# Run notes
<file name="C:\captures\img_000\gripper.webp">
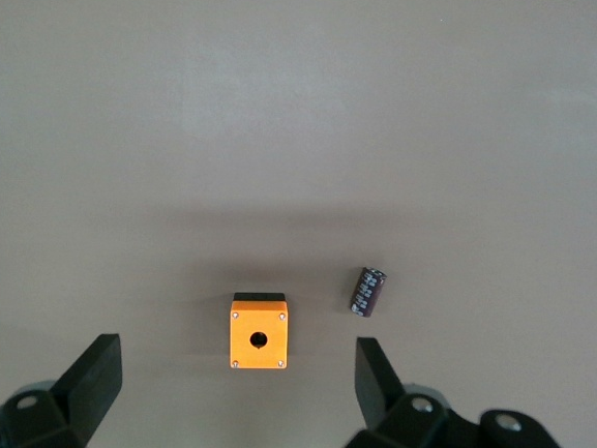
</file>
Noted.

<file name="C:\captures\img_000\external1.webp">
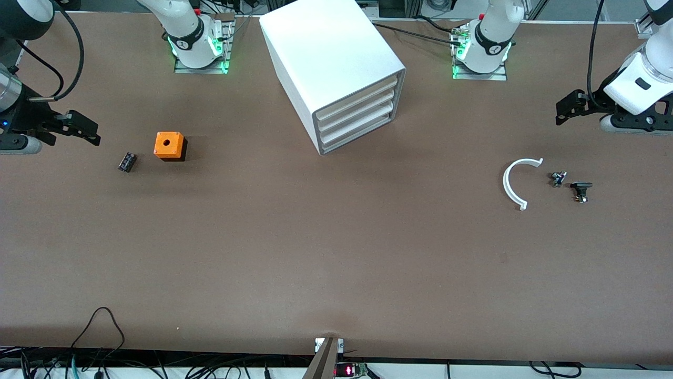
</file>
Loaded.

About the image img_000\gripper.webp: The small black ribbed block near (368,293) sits 404 mm from the gripper's fingertips.
